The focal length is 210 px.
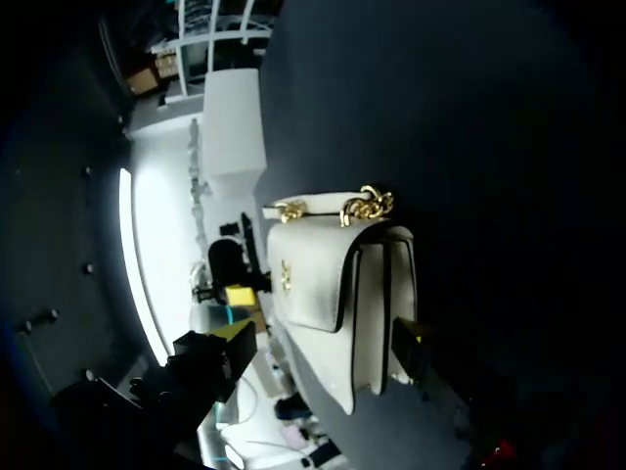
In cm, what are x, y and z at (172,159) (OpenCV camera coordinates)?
(-223.1, -124.2, 229.3)

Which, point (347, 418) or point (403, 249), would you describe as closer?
point (403, 249)

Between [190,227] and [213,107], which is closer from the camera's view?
[213,107]

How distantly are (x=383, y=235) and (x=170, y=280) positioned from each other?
3077 millimetres

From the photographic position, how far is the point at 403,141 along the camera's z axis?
106 mm

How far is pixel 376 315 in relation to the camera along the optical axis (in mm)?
108

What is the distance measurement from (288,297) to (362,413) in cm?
23.1

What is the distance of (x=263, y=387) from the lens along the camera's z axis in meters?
2.702

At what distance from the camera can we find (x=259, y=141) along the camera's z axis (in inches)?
16.65

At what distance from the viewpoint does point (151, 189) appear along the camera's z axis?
217.3cm

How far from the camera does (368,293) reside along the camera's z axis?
0.357ft

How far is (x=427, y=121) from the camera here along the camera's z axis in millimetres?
87

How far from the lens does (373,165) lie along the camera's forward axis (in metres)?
0.137

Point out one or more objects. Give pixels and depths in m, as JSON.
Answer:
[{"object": "bag", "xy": [323, 284], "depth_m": 0.116}]

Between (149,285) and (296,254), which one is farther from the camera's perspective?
(149,285)

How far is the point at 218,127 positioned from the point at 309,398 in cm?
93.6

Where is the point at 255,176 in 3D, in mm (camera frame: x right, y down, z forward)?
(-177, -174, 507)

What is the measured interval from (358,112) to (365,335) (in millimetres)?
154
